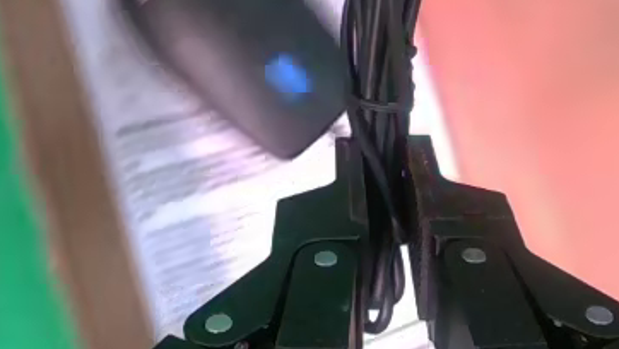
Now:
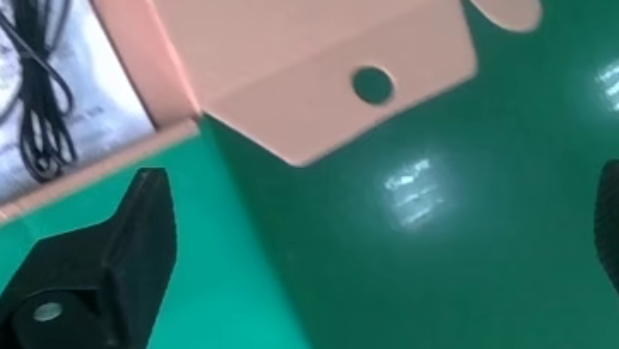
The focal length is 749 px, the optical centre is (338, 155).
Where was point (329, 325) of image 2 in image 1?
out of view
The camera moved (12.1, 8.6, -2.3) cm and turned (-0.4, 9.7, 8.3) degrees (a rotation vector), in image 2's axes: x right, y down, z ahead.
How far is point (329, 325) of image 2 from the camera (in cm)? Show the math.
Same point in image 1: out of view, so can't triangulate
Estimated depth ≈ 43.8 cm
